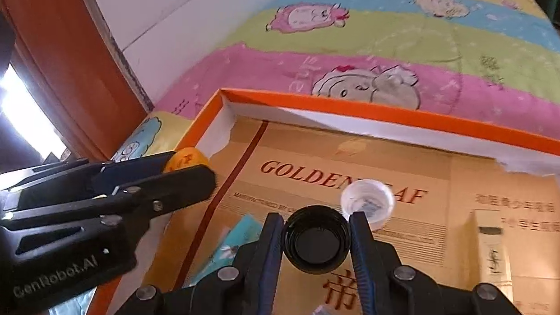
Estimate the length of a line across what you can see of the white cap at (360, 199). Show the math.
True size ≈ 3.2 cm
Opposite edges: (342, 191), (392, 213)
Size in the image = √((392 − 342)² + (213 − 191)²) = 55 px
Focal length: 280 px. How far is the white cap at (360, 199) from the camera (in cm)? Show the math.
Distance = focal length × true size ÷ size in the image = 280 × 3.2 ÷ 55 = 16.3 cm
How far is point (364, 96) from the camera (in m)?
0.231
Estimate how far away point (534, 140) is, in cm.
14.6
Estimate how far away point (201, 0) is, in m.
0.310
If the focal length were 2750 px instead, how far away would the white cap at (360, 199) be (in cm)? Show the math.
Distance = focal length × true size ÷ size in the image = 2750 × 3.2 ÷ 55 = 160.0 cm
